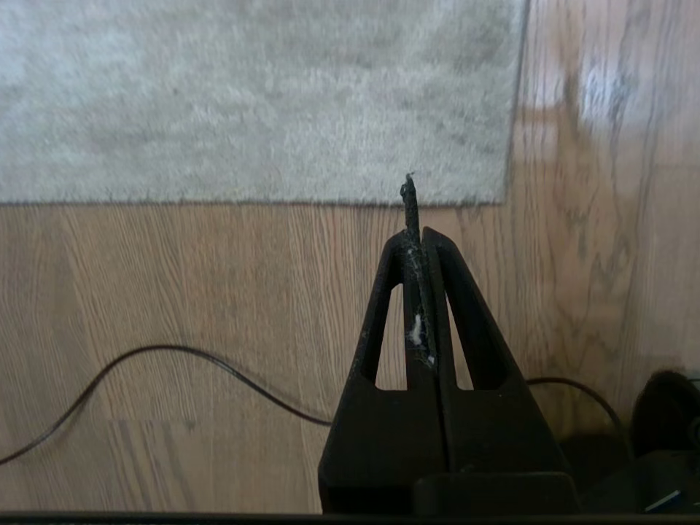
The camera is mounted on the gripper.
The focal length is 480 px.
Is the rug @ (217,103) or is the point at (251,331) the farther one from the camera?
A: the point at (251,331)
B: the rug @ (217,103)
A

What is the distance between the camera and the point at (41,480)?
A: 2525 millimetres
B: 655 millimetres
C: 1286 millimetres
B

I'm checking: the point at (1,38) further than 800 millimetres from the camera?
A: No
B: Yes
A

Work out how far the point at (117,272) is from the camera's viewpoint.
A: 552 millimetres
B: 363 millimetres
A

